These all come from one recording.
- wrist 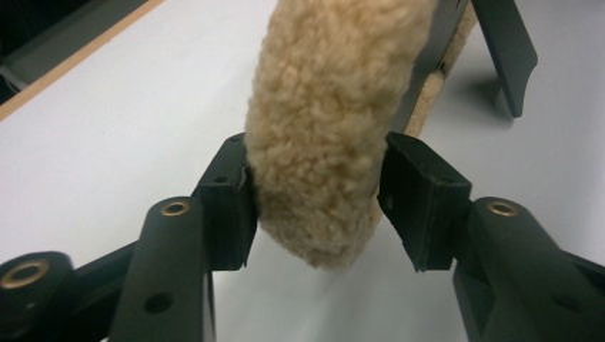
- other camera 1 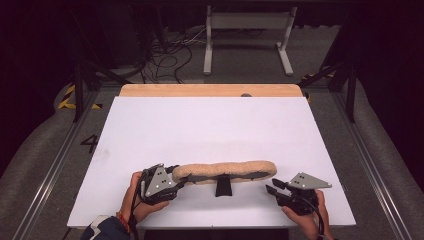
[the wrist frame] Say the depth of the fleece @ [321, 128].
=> 77 millimetres
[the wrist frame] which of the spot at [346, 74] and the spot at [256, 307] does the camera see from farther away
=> the spot at [256, 307]
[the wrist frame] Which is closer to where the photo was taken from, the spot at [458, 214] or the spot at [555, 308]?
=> the spot at [555, 308]
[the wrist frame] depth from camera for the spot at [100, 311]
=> 63 millimetres
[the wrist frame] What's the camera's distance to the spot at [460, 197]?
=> 75 millimetres
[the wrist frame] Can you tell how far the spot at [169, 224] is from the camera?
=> 69 millimetres
